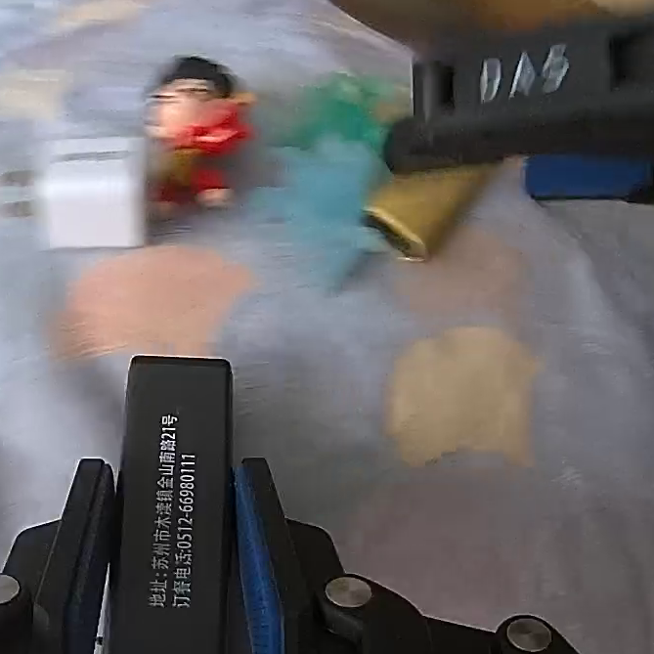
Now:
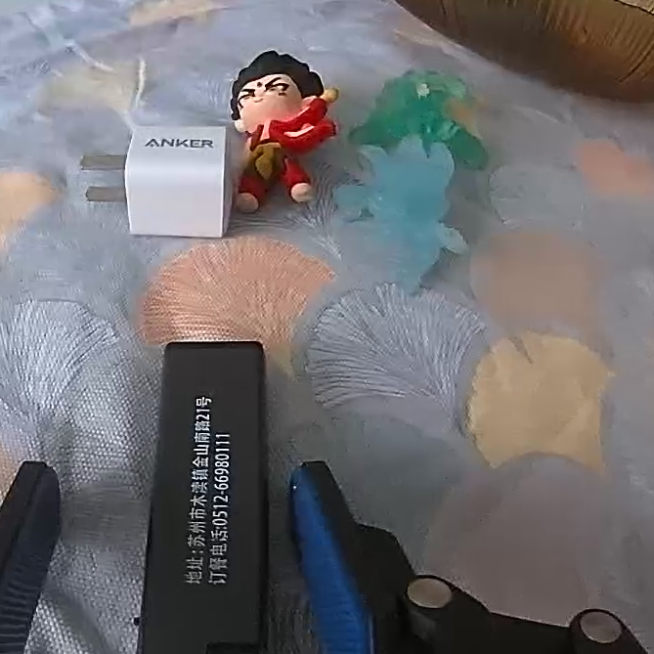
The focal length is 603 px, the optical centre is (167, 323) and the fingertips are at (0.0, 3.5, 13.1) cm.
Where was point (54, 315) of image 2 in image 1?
out of view
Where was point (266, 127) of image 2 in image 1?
[184, 133]
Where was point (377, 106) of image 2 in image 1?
[295, 107]
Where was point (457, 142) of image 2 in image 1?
[375, 140]
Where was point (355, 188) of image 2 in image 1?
[272, 191]
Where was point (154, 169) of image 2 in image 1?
[72, 182]
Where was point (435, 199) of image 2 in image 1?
[353, 199]
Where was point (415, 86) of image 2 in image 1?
[334, 86]
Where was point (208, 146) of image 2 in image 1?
[125, 156]
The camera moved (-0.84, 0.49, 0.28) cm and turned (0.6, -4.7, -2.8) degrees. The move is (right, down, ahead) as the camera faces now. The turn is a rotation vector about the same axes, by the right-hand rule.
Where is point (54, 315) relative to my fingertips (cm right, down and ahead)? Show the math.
Match in image 1: out of view, so can't triangulate
Depth: about 16.0 cm
Right of the camera = (x - centre x) * depth / focal length = (54 - 167) * 16.0 / 603 = -3.0 cm
Down from the camera = (y - centre y) * depth / focal length = (315 - 323) * 16.0 / 603 = -0.2 cm
Offset = (right, down, depth) - fingertips = (-3.0, -0.2, 16.0) - (0.0, 3.5, 13.1) = (-3.0, -3.7, 2.9) cm
Between the fingers? no
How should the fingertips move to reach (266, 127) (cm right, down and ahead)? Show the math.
Match in image 1: (184, 133)
Lens distortion: too large to triangulate
Depth: about 18.3 cm
Right of the camera: about 3.1 cm
Down from the camera: about -6.3 cm
Offset = (right, down, depth) - fingertips = (3.1, -6.3, 18.3) - (0.0, 3.5, 13.1) = (3.1, -9.8, 5.2) cm
Between the fingers? no
